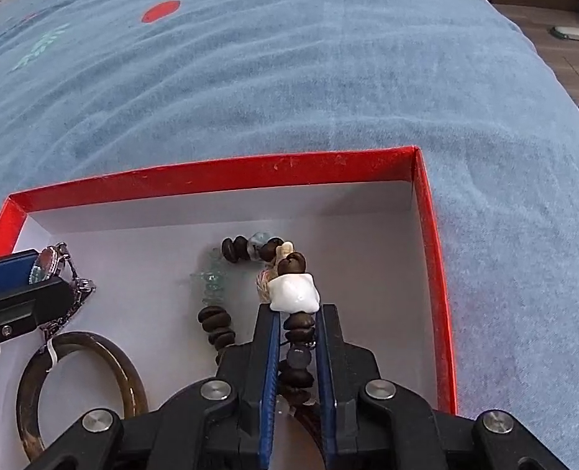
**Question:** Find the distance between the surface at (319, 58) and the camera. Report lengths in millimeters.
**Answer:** Around 221 millimeters.

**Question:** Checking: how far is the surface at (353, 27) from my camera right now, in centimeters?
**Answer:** Around 24 centimeters.

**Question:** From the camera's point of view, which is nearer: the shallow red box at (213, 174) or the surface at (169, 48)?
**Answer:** The shallow red box at (213, 174).

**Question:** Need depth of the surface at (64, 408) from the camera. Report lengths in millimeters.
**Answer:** Around 135 millimeters.

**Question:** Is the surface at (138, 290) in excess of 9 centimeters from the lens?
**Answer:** Yes.

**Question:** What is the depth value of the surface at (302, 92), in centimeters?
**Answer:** Around 20 centimeters.

